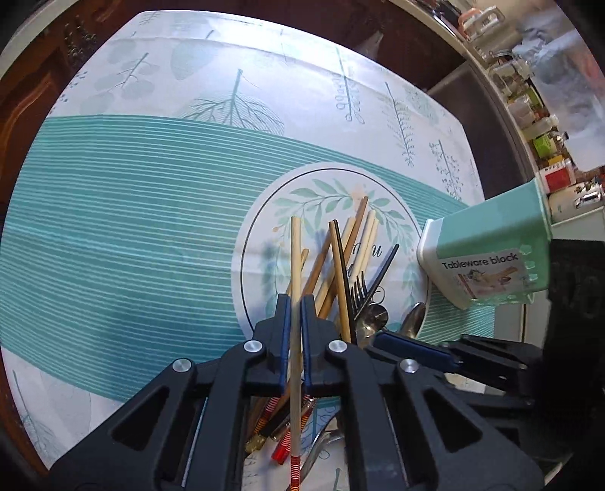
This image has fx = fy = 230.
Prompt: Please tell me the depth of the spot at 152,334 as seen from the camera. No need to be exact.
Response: 15 centimeters.

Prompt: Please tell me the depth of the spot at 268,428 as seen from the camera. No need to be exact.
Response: 14 centimeters.

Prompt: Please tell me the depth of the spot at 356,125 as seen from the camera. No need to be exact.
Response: 27 centimeters.

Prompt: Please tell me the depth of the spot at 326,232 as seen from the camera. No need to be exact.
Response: 22 centimeters.

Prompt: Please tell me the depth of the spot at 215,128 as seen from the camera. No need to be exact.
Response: 20 centimeters.

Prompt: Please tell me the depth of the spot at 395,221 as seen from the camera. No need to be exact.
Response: 26 centimeters.

